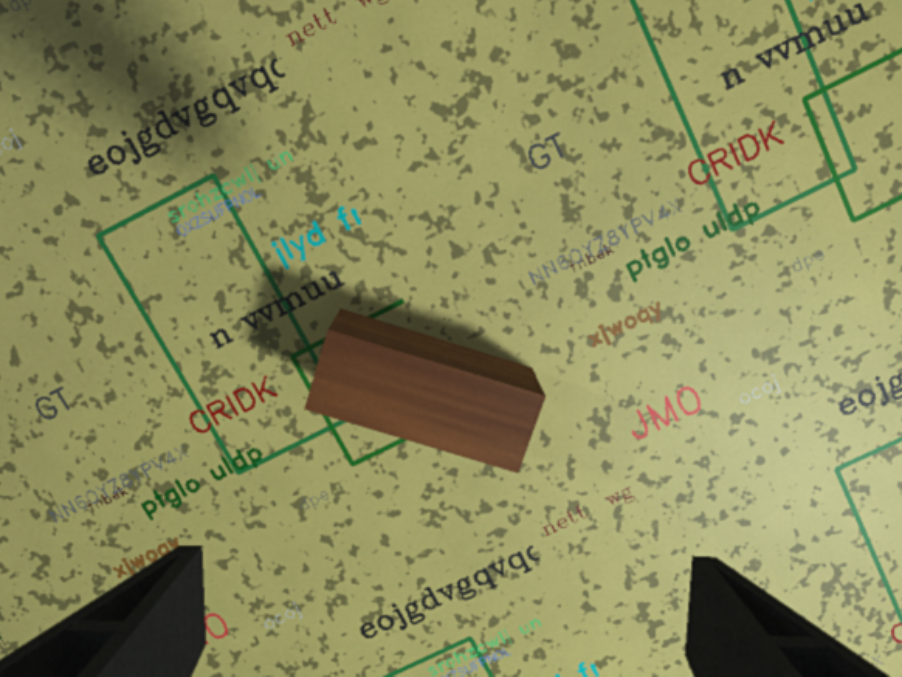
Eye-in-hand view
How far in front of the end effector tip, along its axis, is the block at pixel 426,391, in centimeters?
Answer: 10.9 centimeters
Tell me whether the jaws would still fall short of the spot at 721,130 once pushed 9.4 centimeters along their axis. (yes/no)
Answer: Yes
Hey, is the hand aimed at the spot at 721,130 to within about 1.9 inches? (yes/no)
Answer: No
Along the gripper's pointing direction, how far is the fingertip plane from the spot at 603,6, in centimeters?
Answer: 14.1 centimeters
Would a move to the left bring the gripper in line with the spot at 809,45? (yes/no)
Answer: No
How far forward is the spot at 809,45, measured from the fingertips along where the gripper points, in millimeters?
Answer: 143 millimeters
